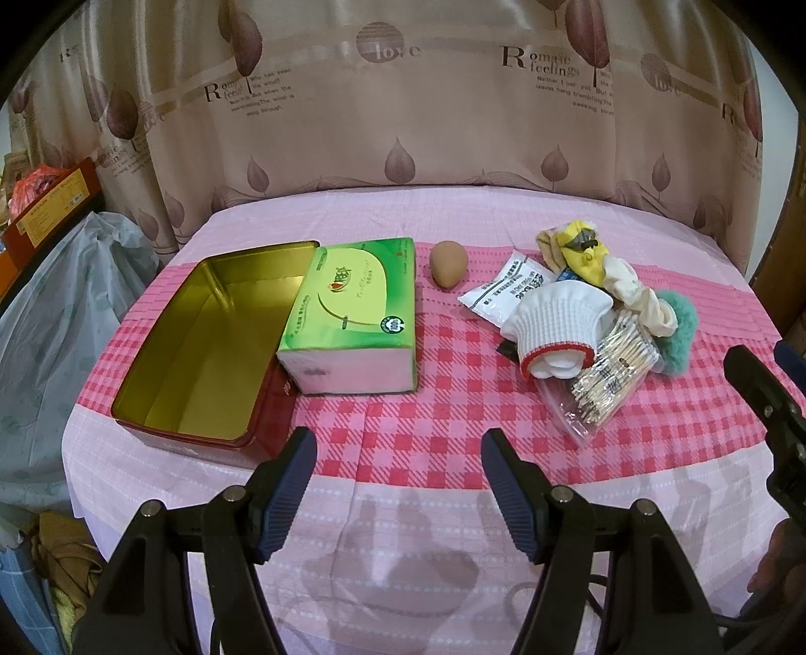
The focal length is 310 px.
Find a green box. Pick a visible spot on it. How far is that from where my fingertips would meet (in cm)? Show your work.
Where the fingertips would meet: at (397, 427), depth ≈ 13.1 cm
Green box: at (348, 335), depth ≈ 19.8 cm
Forward = object depth - fingertip depth = 19.8 - 13.1 = 6.7 cm
Right of the fingertips ≈ -3.2 cm
Down from the fingertips ≈ -4.2 cm
Straight-line distance = sqrt(forward^2 + right^2 + down^2) = sqrt(6.7^2 + (-3.2)^2 + (-4.2)^2) = 8.5 cm
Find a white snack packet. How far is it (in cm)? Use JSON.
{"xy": [496, 299], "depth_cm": 27.6}
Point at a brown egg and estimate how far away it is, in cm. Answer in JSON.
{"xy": [449, 255], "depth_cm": 30.1}
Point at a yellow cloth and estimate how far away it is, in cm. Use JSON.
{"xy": [583, 251], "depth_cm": 26.1}
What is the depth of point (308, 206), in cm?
48.9
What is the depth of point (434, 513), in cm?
17.7
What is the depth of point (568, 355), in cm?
19.0
